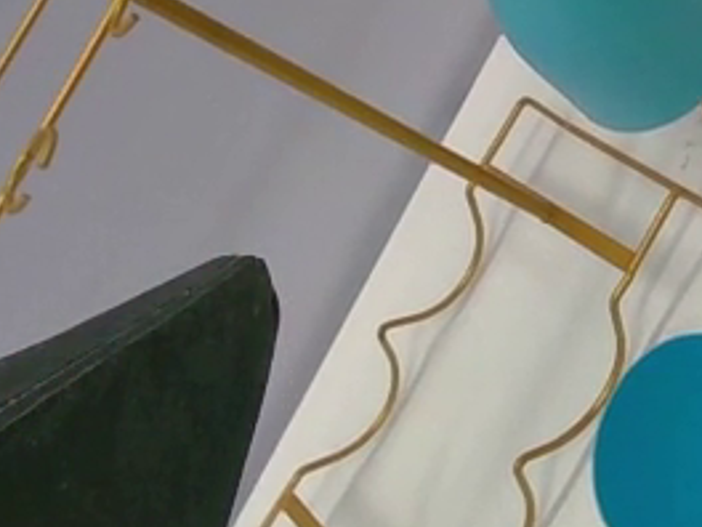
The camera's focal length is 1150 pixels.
Of the surface at (97, 137) and the surface at (73, 419), the more remote from the camera is the surface at (97, 137).
Of the surface at (301, 147) and the surface at (99, 408), the more remote from the camera is the surface at (301, 147).
Of the surface at (626, 216) and the surface at (301, 416), the more remote from the camera is the surface at (301, 416).
The range from the camera to the surface at (275, 232) is 79.5 centimeters.
